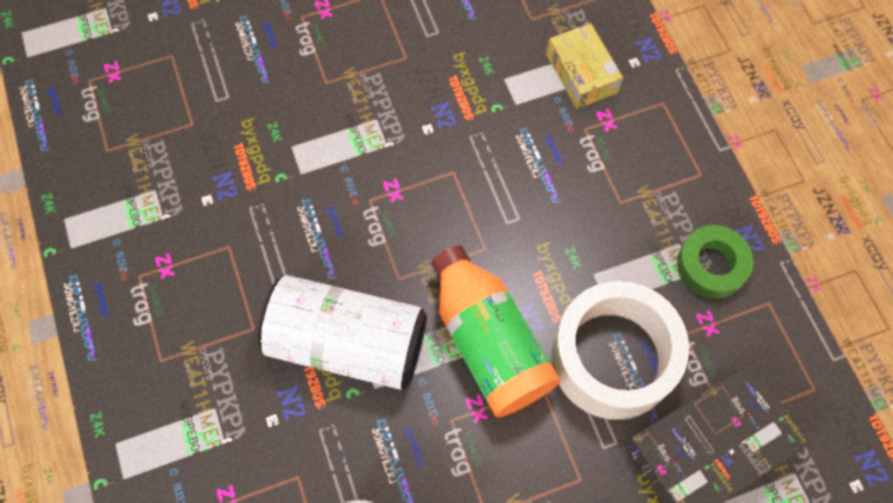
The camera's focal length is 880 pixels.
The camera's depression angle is 68 degrees.
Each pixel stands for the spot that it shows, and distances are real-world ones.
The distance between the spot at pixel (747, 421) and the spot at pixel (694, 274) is 128 millimetres.
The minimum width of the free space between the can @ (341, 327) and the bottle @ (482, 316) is 11 millimetres.
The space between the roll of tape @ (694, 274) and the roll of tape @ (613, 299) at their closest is 42 millimetres.
